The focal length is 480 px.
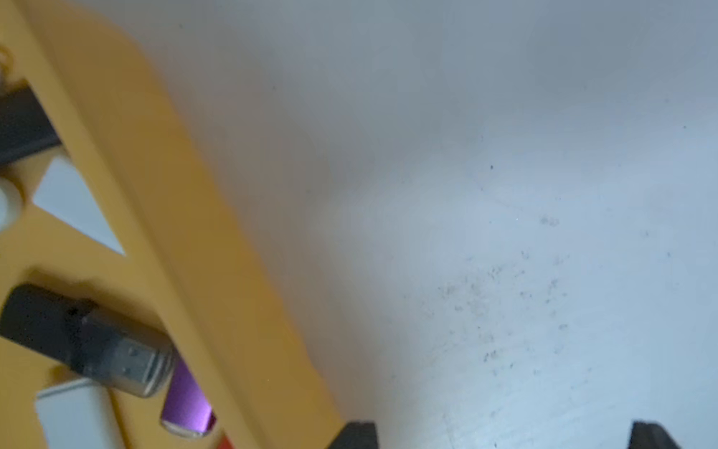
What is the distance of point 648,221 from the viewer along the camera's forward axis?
0.158m

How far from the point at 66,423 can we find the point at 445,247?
5.53 inches

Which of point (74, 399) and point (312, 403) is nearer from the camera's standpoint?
point (312, 403)

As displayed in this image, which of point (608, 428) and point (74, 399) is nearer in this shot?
point (608, 428)

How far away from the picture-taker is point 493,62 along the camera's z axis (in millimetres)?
161

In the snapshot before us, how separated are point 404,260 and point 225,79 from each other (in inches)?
3.36

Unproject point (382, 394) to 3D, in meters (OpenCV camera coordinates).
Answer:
(0.011, 0.058, 0.187)

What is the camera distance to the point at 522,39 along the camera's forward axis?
6.23 inches

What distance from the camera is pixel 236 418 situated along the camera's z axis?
4.97 inches

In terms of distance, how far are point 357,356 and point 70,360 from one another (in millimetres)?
94

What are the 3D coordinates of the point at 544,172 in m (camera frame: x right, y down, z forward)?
(0.067, -0.017, 0.163)

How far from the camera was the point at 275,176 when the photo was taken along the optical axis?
0.600ft

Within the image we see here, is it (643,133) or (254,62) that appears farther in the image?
(254,62)

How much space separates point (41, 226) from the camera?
0.662ft

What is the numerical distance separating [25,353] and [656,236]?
0.228 meters

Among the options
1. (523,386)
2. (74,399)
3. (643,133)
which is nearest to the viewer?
(643,133)

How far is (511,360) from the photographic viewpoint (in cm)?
17.6

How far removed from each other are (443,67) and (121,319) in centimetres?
13.8

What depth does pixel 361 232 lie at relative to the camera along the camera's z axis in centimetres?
18.0

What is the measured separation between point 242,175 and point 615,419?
16.1 centimetres

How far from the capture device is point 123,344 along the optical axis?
19.3cm

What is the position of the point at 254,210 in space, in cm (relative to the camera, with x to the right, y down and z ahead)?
(-3.4, -0.5, 18.6)

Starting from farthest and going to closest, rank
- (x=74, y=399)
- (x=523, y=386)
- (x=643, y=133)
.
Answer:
1. (x=74, y=399)
2. (x=523, y=386)
3. (x=643, y=133)
